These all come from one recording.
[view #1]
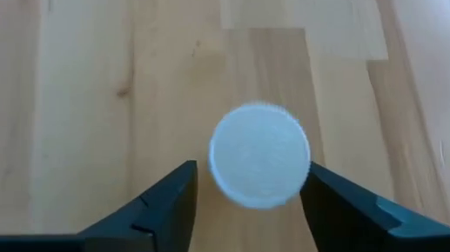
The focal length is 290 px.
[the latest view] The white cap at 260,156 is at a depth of 7 centimeters.
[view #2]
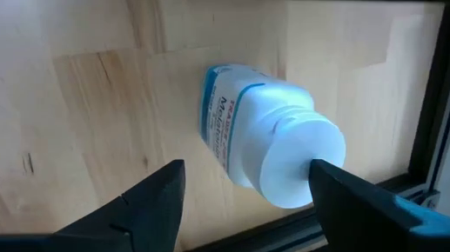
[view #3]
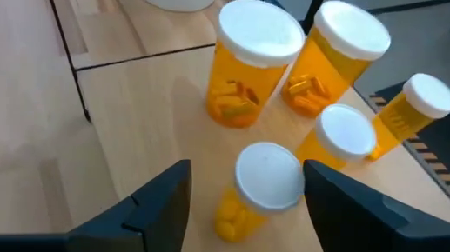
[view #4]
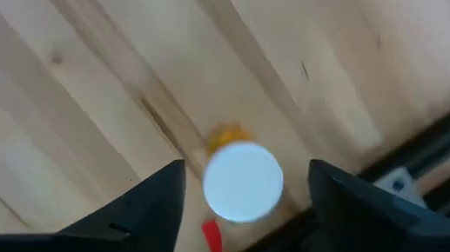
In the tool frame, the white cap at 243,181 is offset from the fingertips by 0 centimeters to the left, 2 centimeters down and 4 centimeters forward.
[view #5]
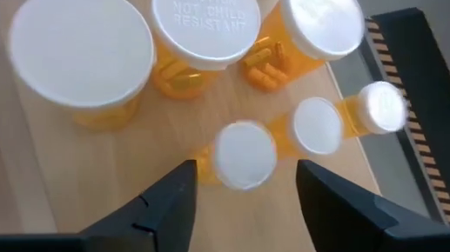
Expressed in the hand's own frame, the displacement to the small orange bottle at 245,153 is 0 centimeters to the left, 1 centimeter up and 0 centimeters forward.
